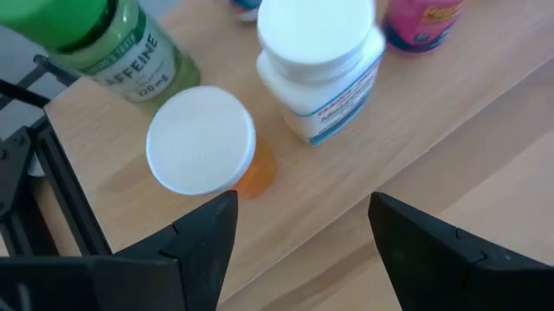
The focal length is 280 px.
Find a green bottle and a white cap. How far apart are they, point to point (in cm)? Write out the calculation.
Green bottle: pixel (105, 39), depth: about 11.5 cm
White cap: pixel (203, 142), depth: about 10.4 cm
Offset in the image plane: about 6.2 cm
Depth offset = 11.5 - 10.4 = 1.1 cm
Total distance = sqrt(offset in the image plane^2 + depth offset^2) = sqrt(6.2^2 + 1.1^2) = 6.3 cm
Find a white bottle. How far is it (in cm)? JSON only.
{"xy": [320, 60], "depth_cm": 8.8}
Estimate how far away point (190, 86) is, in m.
0.17
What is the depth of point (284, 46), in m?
0.09
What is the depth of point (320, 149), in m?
0.16
